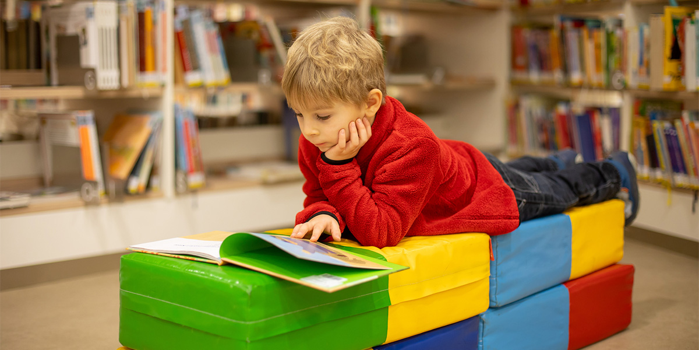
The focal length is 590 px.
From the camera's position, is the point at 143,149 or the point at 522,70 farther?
the point at 522,70

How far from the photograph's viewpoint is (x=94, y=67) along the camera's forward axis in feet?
7.26

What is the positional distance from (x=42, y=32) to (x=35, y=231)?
0.78 meters

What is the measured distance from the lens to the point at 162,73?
2.42m

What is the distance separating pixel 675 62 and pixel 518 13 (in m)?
1.20

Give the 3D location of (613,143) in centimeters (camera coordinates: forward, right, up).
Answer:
(289, 128, 15)

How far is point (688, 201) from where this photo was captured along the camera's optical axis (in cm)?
242

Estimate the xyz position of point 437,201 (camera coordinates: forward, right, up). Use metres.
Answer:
(1.38, 0.20, -0.06)

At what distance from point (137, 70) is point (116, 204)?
1.77 feet

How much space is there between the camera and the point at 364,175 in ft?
4.28

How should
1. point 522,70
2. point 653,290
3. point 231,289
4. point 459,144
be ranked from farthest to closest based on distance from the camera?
point 522,70 > point 653,290 > point 459,144 > point 231,289

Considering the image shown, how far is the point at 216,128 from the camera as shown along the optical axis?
9.86 ft

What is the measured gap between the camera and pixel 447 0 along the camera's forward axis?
3.26m

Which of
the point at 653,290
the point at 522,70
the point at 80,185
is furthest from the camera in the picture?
the point at 522,70

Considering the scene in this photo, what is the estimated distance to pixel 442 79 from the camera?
11.3ft

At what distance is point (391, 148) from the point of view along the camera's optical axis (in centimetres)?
122

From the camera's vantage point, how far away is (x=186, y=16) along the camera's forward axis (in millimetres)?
2498

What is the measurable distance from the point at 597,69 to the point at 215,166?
1959 millimetres

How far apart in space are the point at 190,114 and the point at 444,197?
1.47 metres

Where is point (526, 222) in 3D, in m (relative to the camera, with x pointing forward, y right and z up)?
(1.43, 0.43, -0.11)

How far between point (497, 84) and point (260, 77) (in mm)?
1466

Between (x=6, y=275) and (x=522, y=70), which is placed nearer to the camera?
(x=6, y=275)

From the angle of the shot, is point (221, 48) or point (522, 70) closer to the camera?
point (221, 48)
